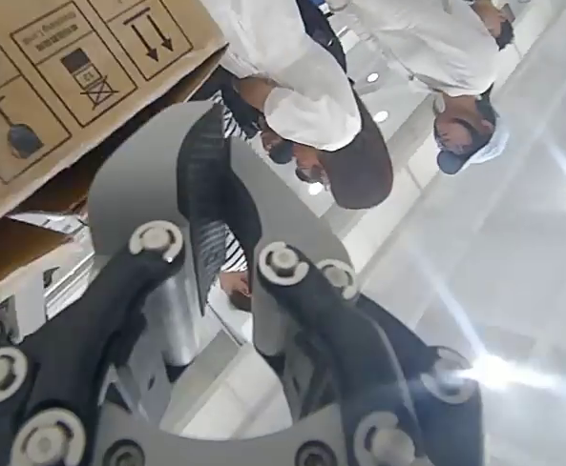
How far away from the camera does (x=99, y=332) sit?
76 millimetres

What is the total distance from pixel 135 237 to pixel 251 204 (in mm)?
30

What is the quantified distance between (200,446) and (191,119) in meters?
0.075

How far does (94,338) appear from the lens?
0.248 ft

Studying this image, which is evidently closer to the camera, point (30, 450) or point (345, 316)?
point (30, 450)

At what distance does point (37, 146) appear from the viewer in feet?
0.586

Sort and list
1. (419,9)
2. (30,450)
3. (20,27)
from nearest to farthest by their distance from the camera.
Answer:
(30,450) → (20,27) → (419,9)

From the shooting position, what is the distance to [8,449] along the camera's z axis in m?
0.066

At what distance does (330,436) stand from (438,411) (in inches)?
0.73

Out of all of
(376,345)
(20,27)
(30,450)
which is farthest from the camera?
(20,27)

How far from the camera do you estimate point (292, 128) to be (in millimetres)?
1194

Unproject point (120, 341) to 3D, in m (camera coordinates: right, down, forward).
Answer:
(-0.028, 0.019, 0.079)

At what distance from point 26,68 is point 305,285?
0.162 metres

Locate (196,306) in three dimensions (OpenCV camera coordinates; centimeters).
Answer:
(-1.9, 1.6, 10.2)

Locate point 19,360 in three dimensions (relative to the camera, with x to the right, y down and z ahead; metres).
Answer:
(-0.043, 0.022, 0.074)

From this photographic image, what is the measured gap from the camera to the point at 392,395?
75mm

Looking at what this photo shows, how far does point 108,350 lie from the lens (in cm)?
7.6

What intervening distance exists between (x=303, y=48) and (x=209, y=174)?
1172 mm

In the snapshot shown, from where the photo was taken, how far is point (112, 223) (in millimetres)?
95

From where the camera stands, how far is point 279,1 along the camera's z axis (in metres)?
1.076

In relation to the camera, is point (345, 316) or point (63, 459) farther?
point (345, 316)

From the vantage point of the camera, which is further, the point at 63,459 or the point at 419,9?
the point at 419,9
